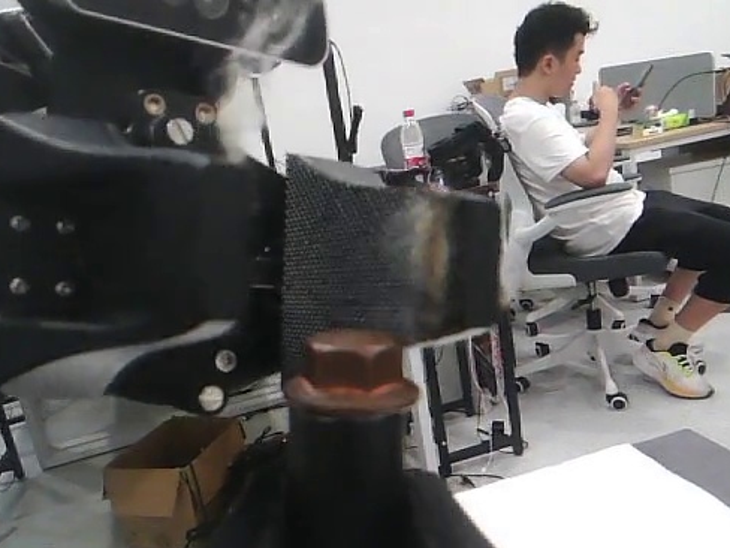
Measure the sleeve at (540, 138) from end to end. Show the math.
Actual size ≈ 18.4 cm
Opposite edges: (525, 123), (568, 165)
Size in pixels = √((568 − 525)² + (165 − 123)²) = 60 px
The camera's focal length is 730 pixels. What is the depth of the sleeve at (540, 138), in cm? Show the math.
Depth = focal length × actual size / size in pixels = 730 × 18.4 / 60 = 223.9 cm
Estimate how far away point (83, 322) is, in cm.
14.7
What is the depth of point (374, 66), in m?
4.235
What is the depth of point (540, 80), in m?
2.315
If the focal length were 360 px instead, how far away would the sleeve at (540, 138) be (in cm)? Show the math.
Depth = focal length × actual size / size in pixels = 360 × 18.4 / 60 = 110.4 cm
